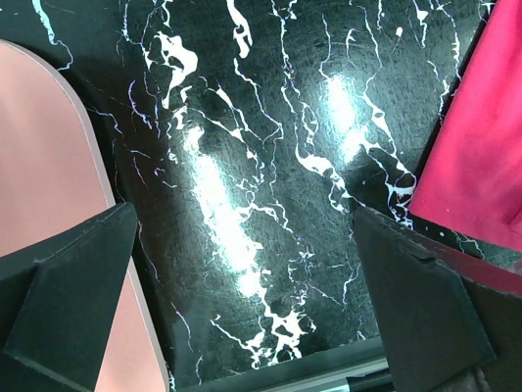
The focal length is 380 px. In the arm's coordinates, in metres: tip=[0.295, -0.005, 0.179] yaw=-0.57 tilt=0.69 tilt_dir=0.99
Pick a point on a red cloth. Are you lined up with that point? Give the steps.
Red cloth: pixel (493, 172)
Where the gripper would land if lowered vertically: (245, 155)
Error right in the picture ~ 0.205 m
Error up in the picture ~ -0.011 m
Picture right, in the arm's axes = (cos(yaw), sin(yaw)) = (cos(-0.57), sin(-0.57)) = (0.842, -0.540)
Picture up, in the arm's axes = (-sin(yaw), cos(yaw)) = (0.540, 0.842)
Move = error right * picture right + error up * picture up = 0.205 * (0.842, -0.540) + (-0.011) * (0.540, 0.842) = (0.167, -0.120) m
New position = tip + move = (0.295, -0.005) + (0.167, -0.120) = (0.462, -0.125) m
Length of the move = sqrt(0.167**2 + (-0.120)**2) = 0.206 m
Lined up (within 0.02 m)? 0.206 >= 0.02, so no
